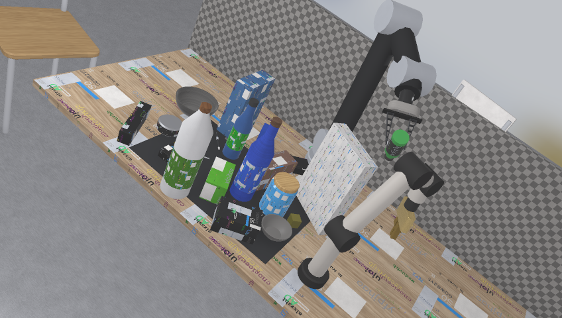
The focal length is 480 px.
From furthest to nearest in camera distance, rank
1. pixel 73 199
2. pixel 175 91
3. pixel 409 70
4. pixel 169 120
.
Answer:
pixel 73 199 > pixel 175 91 > pixel 169 120 > pixel 409 70

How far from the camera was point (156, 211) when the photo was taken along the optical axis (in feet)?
7.728

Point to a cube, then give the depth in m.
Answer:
(294, 220), 1.474 m

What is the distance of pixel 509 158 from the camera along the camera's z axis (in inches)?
60.36

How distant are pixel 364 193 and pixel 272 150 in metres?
0.553

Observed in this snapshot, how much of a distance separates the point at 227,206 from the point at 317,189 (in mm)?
322

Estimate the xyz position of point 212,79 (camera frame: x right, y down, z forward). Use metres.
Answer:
(-0.286, -0.333, 1.982)

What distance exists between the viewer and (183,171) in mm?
1321

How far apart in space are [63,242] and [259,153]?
1133 millimetres

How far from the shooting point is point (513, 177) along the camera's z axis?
154.7cm

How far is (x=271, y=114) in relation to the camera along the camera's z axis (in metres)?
1.962

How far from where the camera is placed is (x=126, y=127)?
4.802 feet

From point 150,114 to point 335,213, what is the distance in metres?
0.714

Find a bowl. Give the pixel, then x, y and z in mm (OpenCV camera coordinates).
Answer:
(194, 100), at (-323, -219, 1779)

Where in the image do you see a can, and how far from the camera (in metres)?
[169, 125], 1.572 metres

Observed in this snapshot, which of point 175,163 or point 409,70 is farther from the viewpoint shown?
point 409,70

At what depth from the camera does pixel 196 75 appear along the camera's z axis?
1.950m

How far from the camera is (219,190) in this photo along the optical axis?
1.402 metres

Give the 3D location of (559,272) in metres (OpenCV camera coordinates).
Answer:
(0.916, 0.374, 1.564)

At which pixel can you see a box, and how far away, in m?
(236, 220), 1.327 m

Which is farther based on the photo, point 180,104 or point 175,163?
point 180,104
